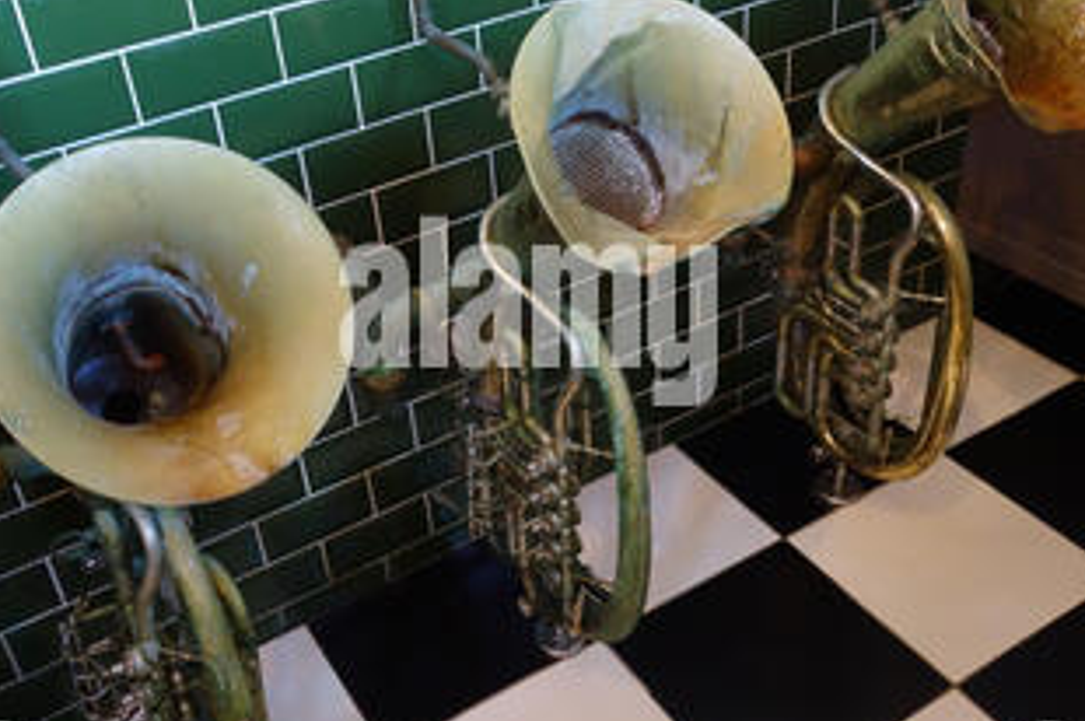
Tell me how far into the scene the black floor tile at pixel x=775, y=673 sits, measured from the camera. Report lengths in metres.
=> 1.92m
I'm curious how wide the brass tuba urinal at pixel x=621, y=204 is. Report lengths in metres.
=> 0.28m
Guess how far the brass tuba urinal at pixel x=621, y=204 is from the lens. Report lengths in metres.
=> 1.71m
